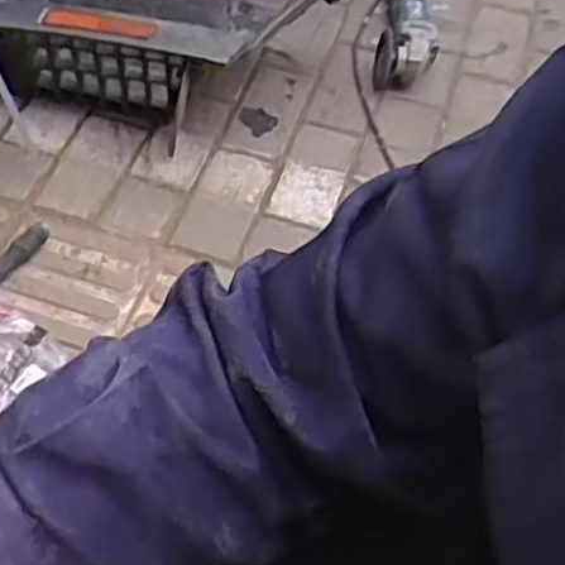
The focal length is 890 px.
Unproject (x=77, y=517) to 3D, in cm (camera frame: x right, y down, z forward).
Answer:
(-7.5, 8.7, 32.3)

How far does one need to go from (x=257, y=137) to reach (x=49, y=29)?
1.049 feet

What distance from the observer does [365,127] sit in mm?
1282

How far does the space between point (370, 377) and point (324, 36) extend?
1158mm

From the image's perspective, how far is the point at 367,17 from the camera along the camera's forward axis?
4.709ft

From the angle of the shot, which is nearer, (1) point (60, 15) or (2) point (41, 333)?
(2) point (41, 333)

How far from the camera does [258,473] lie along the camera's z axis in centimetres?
35.7

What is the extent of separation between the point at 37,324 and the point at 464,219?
0.815m

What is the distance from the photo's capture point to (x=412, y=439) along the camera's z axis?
35.7 cm

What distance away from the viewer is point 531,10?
1.487 m

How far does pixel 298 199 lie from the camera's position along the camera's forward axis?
47.18 inches

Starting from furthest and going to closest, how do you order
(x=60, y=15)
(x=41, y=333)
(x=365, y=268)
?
(x=60, y=15), (x=41, y=333), (x=365, y=268)

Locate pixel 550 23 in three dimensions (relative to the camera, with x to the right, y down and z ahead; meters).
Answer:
(0.439, -0.426, 1.479)

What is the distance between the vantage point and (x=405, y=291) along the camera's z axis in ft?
1.066

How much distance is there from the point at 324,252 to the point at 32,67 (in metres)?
1.008

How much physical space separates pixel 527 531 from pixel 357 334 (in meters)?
0.097

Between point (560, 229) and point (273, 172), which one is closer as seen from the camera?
point (560, 229)

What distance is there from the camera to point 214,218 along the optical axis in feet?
3.829

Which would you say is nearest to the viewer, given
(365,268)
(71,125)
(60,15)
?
(365,268)

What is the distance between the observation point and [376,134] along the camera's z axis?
127.9cm

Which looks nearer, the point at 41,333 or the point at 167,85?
the point at 41,333

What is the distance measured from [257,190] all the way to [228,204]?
4.6 cm

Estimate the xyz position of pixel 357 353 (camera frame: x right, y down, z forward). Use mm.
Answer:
(28, 27, 339)
